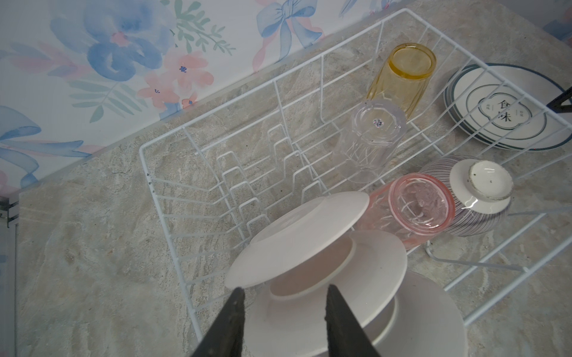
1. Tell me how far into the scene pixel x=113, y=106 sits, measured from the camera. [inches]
15.1 in.
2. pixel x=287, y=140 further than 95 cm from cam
No.
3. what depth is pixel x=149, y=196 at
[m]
0.365 m.
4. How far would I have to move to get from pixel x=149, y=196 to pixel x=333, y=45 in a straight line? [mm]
497 mm.
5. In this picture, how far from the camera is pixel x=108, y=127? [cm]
40.7 cm.
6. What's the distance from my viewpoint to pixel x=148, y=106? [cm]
41.4 cm.
